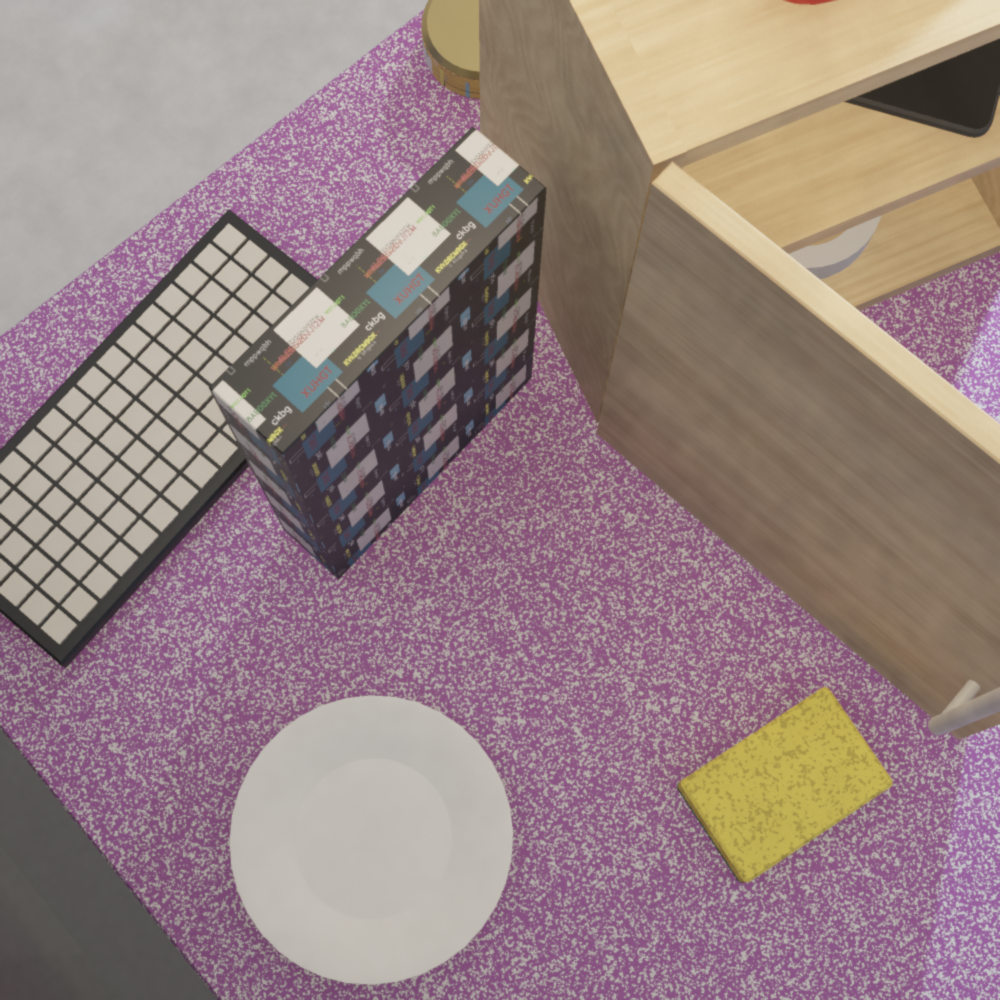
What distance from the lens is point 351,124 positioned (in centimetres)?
111.6

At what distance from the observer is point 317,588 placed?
1.03m

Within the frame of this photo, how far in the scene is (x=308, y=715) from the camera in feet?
3.25

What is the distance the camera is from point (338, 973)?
95.3 cm

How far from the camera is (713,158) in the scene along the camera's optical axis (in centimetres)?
89.6

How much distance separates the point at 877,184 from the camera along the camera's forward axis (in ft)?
2.93

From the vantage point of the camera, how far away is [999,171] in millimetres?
1050

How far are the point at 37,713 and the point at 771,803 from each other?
464 mm

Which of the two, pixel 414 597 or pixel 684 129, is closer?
pixel 684 129

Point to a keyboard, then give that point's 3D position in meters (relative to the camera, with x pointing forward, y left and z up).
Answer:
(134, 441), at (1.042, 0.239, 0.038)

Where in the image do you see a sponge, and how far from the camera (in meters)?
[784, 785], 0.976 meters

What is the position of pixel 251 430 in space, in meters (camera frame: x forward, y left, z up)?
(0.768, 0.120, 0.034)

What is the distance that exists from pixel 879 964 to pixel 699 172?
491mm

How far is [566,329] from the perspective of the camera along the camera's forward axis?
1.03 metres

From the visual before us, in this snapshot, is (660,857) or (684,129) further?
(660,857)

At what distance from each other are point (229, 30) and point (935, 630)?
1418 millimetres

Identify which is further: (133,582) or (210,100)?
(210,100)

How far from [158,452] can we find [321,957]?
1.109 ft

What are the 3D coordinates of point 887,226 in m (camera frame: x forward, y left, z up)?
(1.082, -0.264, 0.186)
